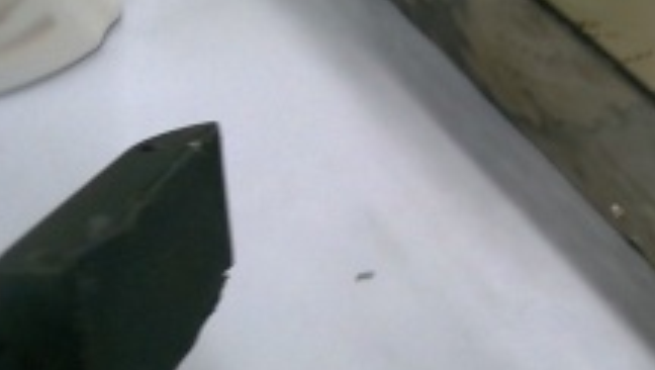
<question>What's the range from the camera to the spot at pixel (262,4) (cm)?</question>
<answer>27.8</answer>
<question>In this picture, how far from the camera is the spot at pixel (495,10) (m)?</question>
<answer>0.188</answer>
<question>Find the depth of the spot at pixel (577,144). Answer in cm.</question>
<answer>19.4</answer>
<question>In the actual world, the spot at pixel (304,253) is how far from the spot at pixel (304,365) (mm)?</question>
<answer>36</answer>
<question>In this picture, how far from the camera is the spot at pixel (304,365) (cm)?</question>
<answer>21.5</answer>
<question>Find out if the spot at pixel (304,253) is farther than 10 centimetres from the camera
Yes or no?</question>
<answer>yes</answer>
